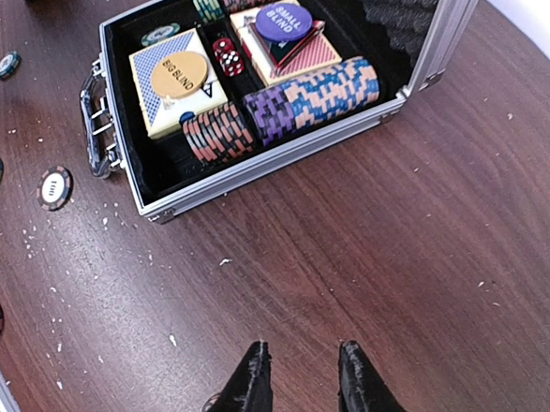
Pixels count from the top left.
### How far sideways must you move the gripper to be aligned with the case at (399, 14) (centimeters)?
6.8 centimeters to the right.

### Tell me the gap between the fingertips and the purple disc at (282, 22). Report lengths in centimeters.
Approximately 23.5 centimeters.

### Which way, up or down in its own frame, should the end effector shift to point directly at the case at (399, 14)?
To aim directly at the case at (399, 14), the end effector must shift, in its own frame, up.

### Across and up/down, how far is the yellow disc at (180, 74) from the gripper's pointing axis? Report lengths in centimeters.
To line the gripper up with the yellow disc at (180, 74) in its own frame, it should move 9.5 centimeters to the left and 7.6 centimeters up.

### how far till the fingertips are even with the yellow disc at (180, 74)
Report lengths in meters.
Close to 0.177 meters.

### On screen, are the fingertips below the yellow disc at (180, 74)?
Yes.

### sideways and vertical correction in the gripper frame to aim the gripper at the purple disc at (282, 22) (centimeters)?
It's 1.7 centimeters to the left and 11.3 centimeters up in the gripper's frame.

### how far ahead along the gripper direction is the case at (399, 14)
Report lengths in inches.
It's 6.6 inches.

